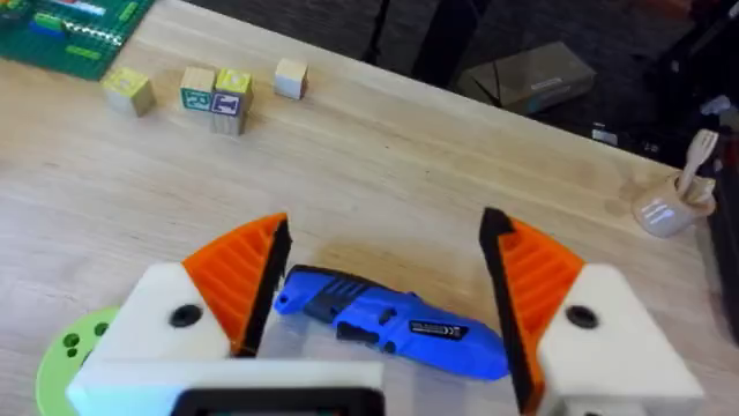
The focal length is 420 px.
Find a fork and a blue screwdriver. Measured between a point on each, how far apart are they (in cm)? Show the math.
Fork: at (700, 150), depth ≈ 45.0 cm
Blue screwdriver: at (393, 324), depth ≈ 33.1 cm
Difference across the image ≈ 36.5 cm
Depth difference = 45.0 - 33.1 = 11.9 cm
Straight-line distance = √(difference across the image² + depth difference²) = √(36.5² + 11.9²) = 38.4 cm
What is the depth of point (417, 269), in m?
0.40
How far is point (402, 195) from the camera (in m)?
0.44
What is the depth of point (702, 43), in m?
2.00
